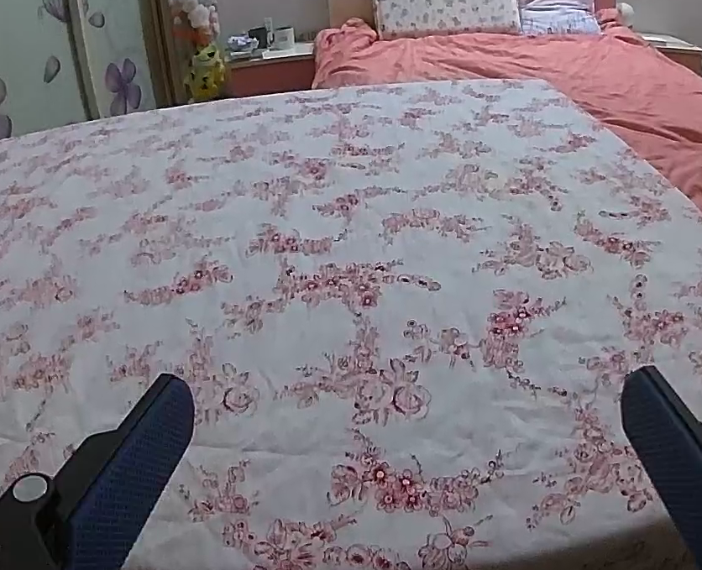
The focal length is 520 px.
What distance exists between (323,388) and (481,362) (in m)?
0.077

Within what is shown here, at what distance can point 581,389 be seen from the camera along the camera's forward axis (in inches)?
8.74

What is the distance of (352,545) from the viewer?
0.580 feet

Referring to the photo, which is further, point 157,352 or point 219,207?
point 219,207

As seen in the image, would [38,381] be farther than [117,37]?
No

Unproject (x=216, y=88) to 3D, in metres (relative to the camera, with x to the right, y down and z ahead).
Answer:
(-0.670, -0.928, 2.319)

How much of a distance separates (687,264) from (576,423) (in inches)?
6.11

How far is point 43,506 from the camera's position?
6.9cm

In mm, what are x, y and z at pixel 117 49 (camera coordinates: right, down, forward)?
(-1013, -954, 1866)

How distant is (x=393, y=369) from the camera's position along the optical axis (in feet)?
0.814

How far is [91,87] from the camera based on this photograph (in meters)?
1.678

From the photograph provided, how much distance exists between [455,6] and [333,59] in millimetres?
665

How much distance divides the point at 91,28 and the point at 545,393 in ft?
6.662

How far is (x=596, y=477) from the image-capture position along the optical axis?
18.3 centimetres

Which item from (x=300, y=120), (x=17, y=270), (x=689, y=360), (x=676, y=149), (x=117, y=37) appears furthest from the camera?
(x=117, y=37)

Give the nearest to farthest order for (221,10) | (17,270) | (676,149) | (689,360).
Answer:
(689,360), (17,270), (676,149), (221,10)

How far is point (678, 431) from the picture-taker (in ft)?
0.272

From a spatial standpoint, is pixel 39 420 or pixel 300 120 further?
pixel 300 120

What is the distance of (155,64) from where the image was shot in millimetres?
2284

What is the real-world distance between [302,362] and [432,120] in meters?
0.344

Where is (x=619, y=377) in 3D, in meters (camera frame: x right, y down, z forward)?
(0.127, 0.047, 0.223)

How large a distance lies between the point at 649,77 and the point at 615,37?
0.639m

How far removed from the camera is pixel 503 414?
21.8cm
